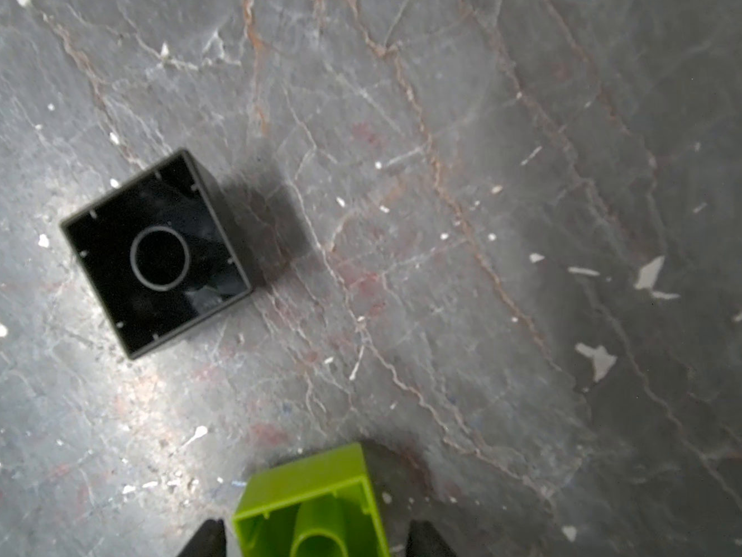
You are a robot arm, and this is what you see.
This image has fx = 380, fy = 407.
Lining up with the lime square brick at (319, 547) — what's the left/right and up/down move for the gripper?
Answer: That's 0.2 cm left and 0.3 cm down.
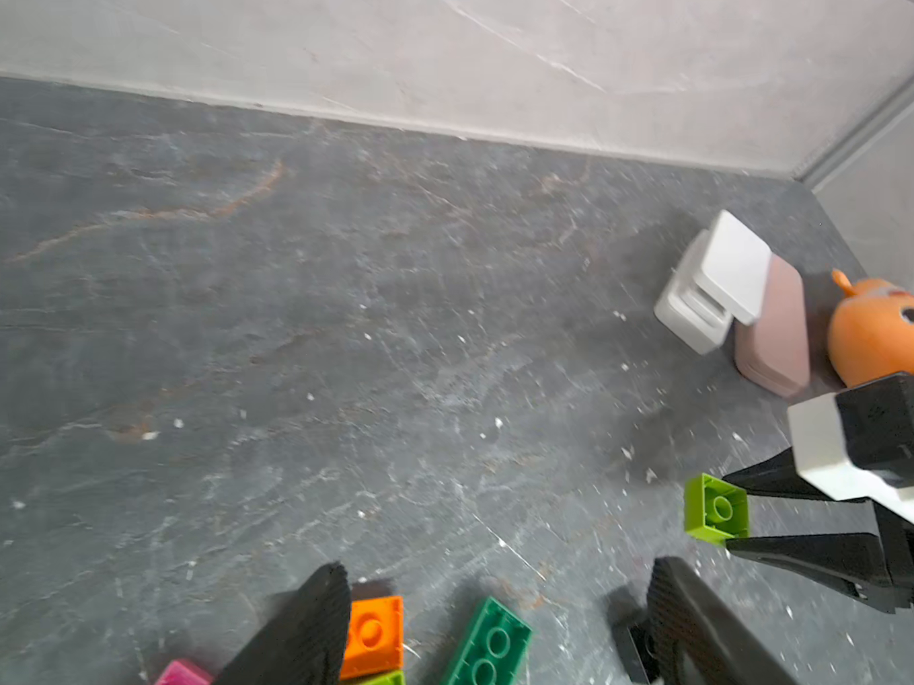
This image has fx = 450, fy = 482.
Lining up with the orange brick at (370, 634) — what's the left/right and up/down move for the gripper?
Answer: That's 7.1 cm left and 15.6 cm down.
